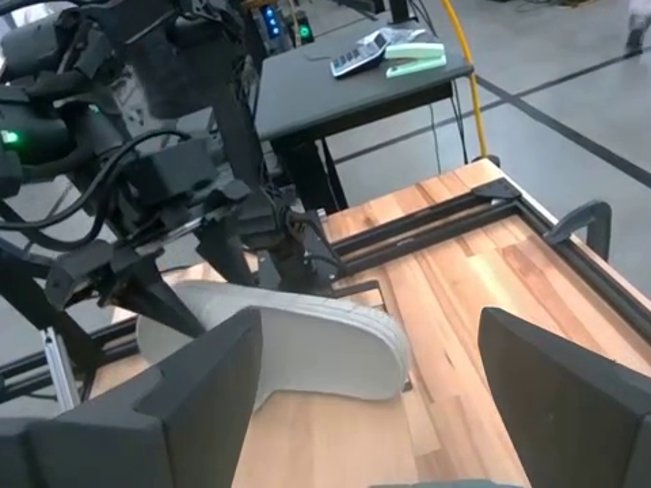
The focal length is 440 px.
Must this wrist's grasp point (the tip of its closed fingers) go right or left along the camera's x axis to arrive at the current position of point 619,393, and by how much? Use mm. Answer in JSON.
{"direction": "right", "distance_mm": 30}

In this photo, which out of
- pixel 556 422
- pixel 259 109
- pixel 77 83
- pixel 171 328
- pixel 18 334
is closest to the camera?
pixel 556 422

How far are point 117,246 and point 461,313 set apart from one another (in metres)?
0.433

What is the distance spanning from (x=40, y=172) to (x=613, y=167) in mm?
2373

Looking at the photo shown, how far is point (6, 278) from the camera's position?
1.988ft

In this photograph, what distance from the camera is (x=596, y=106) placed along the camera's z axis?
2512mm

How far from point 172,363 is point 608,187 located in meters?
2.313

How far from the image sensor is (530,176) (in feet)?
7.203

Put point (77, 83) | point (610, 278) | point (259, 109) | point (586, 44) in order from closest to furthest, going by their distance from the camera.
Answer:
point (77, 83) < point (610, 278) < point (259, 109) < point (586, 44)

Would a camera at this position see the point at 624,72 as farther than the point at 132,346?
Yes

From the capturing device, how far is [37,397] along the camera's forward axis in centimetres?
73.3

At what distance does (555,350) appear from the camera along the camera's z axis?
0.079 m

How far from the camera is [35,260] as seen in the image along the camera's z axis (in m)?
0.615

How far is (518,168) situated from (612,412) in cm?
245.8

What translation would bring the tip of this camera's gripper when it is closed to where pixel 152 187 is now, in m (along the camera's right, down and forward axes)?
(-0.138, -0.060, 0.210)

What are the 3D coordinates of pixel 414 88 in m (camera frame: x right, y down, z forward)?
(0.177, -0.308, 0.866)

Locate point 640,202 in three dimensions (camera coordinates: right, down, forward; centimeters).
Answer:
(134.8, -17.7, 182.5)

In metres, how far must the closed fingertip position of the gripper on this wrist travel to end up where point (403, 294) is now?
0.541

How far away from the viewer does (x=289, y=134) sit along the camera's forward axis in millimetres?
913

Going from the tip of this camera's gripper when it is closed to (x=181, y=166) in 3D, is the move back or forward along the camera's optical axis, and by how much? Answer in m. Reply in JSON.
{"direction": "forward", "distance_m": 0.210}

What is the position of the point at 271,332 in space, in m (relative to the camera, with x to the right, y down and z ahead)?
(-0.042, 0.071, 0.351)

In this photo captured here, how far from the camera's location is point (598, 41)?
315.3 cm

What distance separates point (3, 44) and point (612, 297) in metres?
0.649

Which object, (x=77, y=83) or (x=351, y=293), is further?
(x=351, y=293)

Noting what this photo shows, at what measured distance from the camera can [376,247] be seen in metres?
0.737

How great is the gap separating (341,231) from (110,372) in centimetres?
44.9

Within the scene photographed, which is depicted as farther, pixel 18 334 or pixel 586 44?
pixel 586 44
